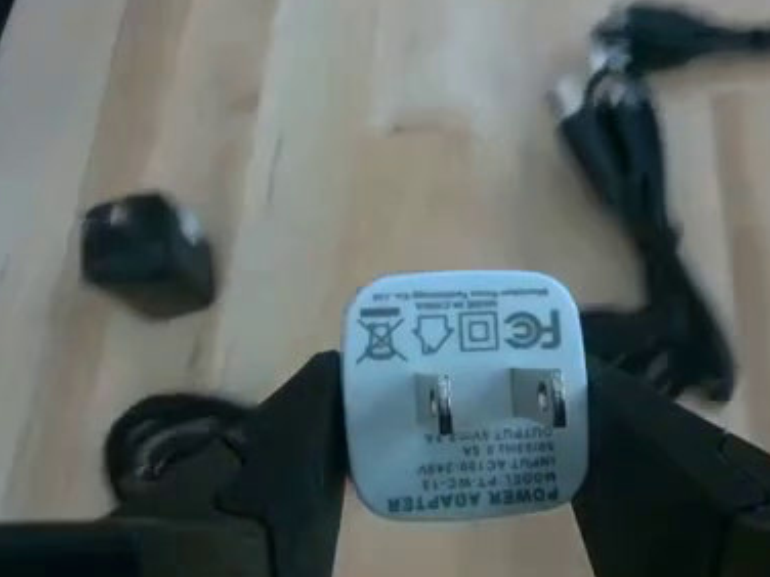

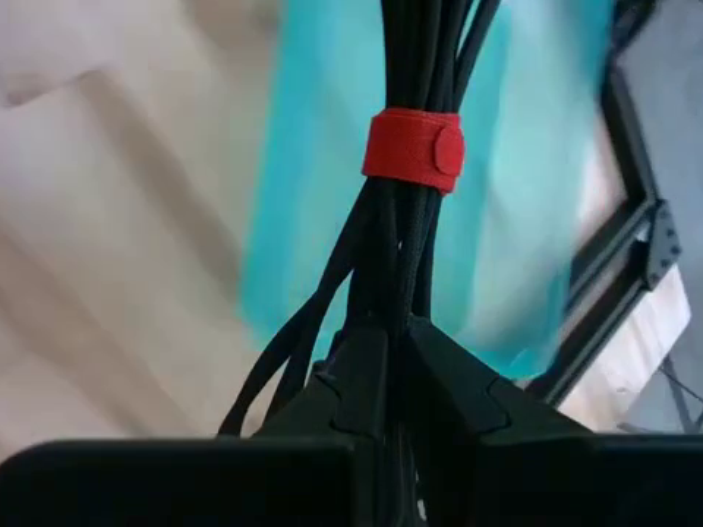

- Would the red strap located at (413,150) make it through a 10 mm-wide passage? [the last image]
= No
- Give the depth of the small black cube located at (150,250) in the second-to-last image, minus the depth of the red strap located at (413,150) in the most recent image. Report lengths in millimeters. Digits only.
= 117
